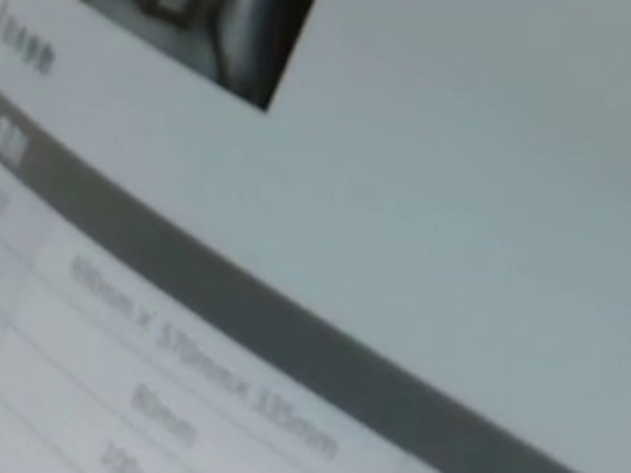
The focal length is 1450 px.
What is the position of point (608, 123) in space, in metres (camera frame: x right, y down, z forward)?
(0.028, -0.011, 0.137)

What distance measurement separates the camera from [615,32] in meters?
0.137

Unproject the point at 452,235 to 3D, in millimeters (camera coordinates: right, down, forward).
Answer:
(14, 0, 145)

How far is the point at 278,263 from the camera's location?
0.157m

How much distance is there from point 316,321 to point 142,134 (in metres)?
0.033

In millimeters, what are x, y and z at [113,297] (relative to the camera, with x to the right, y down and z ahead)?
(-23, 7, 170)

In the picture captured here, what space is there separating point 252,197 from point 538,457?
44mm

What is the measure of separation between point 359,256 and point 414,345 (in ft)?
0.037

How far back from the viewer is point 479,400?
142 millimetres

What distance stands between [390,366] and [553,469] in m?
0.020

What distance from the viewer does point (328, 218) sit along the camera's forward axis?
15.3 cm

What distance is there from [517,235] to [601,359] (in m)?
0.015

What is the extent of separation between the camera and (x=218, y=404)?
0.160 m

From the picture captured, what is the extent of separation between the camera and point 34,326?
0.177m

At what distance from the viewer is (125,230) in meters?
0.170

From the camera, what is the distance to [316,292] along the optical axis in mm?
154

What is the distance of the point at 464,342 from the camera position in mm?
143

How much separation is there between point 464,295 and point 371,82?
0.083 feet
